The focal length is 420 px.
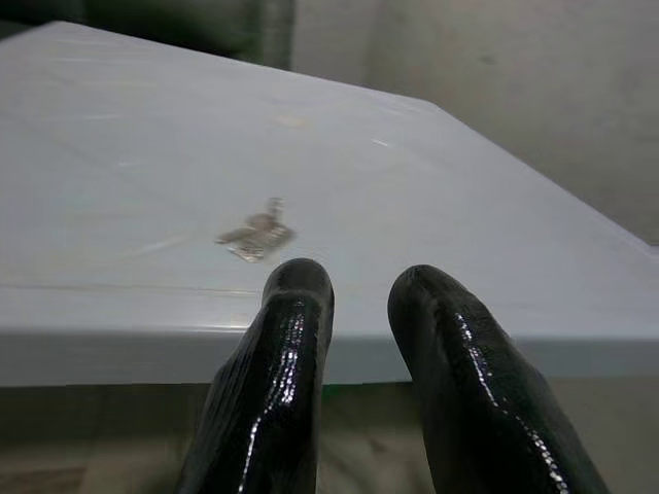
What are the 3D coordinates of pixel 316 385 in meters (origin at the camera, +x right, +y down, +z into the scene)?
(-0.003, 0.022, 0.065)

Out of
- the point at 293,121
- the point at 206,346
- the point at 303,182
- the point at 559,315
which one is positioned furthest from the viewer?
the point at 293,121

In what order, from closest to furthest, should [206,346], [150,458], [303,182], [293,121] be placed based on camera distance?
[206,346], [303,182], [293,121], [150,458]

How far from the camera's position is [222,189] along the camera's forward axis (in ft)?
1.049

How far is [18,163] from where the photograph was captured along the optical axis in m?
0.282

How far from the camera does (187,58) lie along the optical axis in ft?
2.400

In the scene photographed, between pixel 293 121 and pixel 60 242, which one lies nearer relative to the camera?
pixel 60 242

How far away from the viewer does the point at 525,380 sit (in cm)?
6.1

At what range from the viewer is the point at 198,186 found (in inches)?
12.41

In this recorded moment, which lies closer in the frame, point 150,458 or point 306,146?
point 306,146

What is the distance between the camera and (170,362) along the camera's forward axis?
0.186 meters

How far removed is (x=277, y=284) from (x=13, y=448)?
1.028 m

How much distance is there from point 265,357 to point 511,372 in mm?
37

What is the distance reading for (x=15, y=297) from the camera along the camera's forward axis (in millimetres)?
183

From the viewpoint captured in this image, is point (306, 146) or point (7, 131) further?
point (306, 146)

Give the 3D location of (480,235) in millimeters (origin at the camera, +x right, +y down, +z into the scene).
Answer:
(128, -7, 362)

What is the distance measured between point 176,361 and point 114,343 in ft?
0.090

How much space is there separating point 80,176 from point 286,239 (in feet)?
0.499

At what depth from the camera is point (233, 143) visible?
412 millimetres

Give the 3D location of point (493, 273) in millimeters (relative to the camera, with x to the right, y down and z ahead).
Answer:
(118, 22, 305)

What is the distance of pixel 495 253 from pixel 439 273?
270 mm

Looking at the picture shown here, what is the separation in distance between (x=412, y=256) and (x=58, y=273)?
0.703 ft

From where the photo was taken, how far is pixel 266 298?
0.082 meters
